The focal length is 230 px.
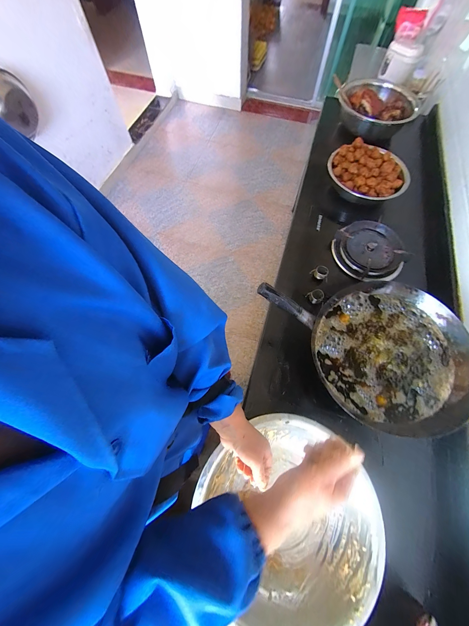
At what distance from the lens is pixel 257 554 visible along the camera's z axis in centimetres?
26.5

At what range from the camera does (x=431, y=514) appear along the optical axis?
53.9 cm

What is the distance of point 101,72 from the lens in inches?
65.10

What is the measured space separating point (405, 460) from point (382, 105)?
143.9 cm

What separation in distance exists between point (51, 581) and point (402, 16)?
2.706 meters

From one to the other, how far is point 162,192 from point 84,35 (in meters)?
0.960

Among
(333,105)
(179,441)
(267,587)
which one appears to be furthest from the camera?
(333,105)

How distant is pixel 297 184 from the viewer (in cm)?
215.4

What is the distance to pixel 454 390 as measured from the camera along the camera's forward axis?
52.3 centimetres

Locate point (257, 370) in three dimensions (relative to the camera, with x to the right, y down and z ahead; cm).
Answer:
(6.9, 16.3, 66.6)

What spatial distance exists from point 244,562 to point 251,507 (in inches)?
2.01

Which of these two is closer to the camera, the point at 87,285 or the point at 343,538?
the point at 87,285

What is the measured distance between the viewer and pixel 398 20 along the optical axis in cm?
146.0

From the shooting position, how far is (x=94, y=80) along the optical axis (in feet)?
5.385

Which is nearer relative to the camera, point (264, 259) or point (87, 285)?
point (87, 285)

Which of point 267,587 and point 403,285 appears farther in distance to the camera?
point 403,285

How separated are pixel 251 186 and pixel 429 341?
1.954 m

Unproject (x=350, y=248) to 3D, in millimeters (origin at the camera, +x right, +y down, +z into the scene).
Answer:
(405, -225, 795)

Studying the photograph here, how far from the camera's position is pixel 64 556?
183mm

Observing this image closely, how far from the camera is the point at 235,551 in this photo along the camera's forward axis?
0.258m

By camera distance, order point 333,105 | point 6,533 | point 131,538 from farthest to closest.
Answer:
point 333,105, point 131,538, point 6,533

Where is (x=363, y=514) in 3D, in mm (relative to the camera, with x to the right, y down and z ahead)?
(255, 394, 456)

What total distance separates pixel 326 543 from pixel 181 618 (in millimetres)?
416
